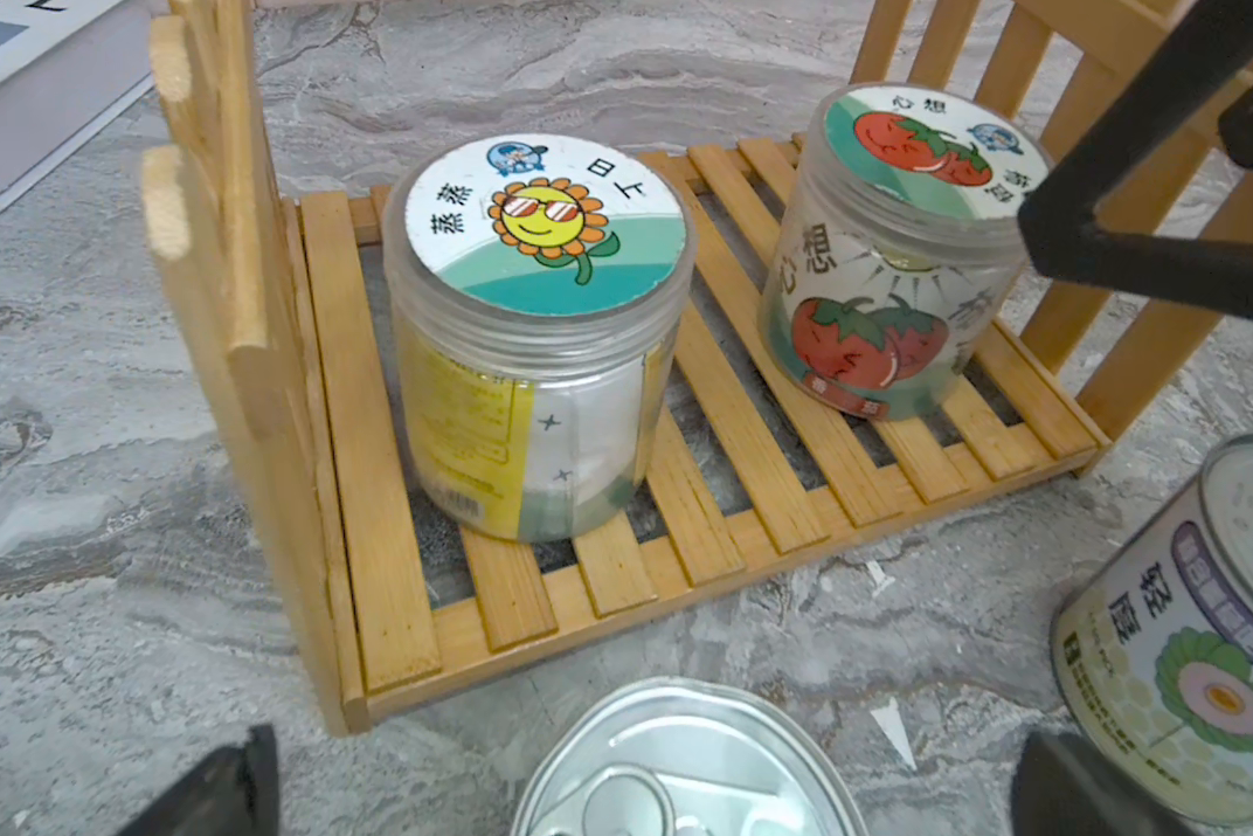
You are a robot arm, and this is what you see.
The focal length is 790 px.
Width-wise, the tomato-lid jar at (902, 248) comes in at 7.5 cm.
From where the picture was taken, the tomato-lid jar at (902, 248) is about 23.9 cm away.
